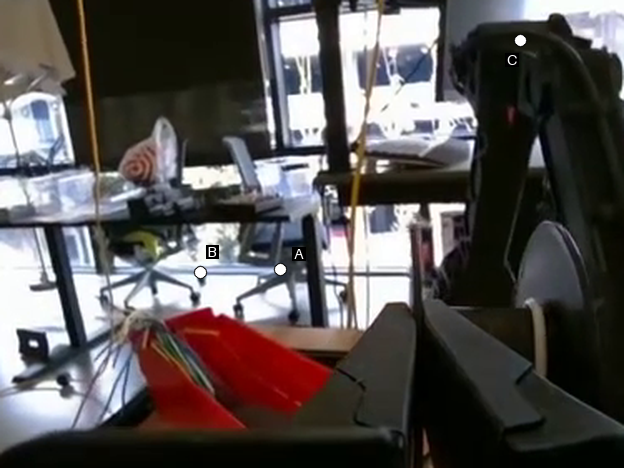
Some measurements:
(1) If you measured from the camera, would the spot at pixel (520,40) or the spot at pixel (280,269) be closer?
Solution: spot at pixel (520,40)
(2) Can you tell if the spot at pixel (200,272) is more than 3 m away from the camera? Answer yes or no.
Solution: yes
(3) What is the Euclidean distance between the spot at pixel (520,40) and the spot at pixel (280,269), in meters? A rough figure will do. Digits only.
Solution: 3.0
